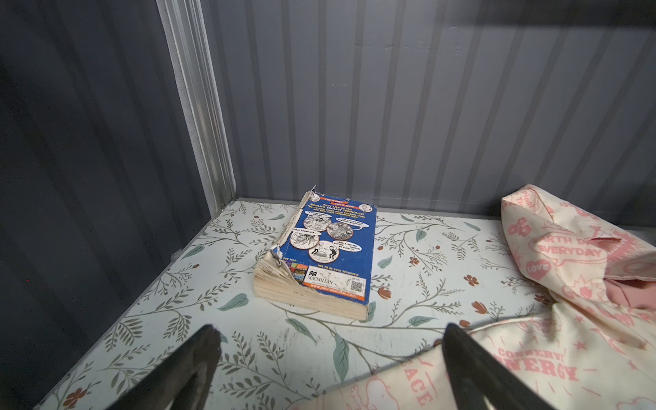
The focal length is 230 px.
Prompt: the worn blue book, width
[inches] A rough figure will do.
Response: 5 inches

Prompt: Estimate how far from the lens the worn blue book is. [inches] A rough figure will do.
Response: 12 inches

Prompt: what is distance of the fabric @ x=579, y=351 to the camera
[inches] A rough figure will do.
Response: 8 inches

